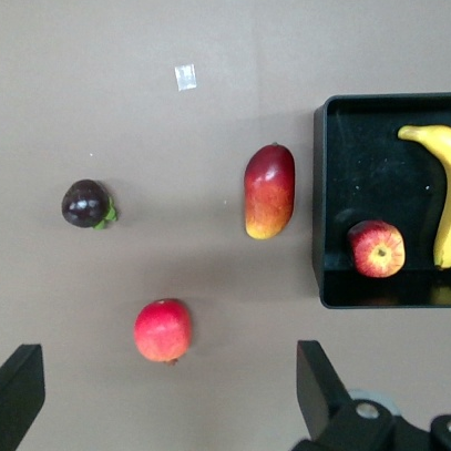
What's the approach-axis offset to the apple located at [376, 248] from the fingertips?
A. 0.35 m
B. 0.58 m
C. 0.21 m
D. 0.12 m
A. 0.35 m
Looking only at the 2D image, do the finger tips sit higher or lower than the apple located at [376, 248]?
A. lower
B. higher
A. lower
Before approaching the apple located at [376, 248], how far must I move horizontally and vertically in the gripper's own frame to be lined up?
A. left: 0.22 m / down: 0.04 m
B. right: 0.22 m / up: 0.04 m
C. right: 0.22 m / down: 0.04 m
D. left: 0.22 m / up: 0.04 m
C. right: 0.22 m / down: 0.04 m
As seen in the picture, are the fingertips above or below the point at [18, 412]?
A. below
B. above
B. above
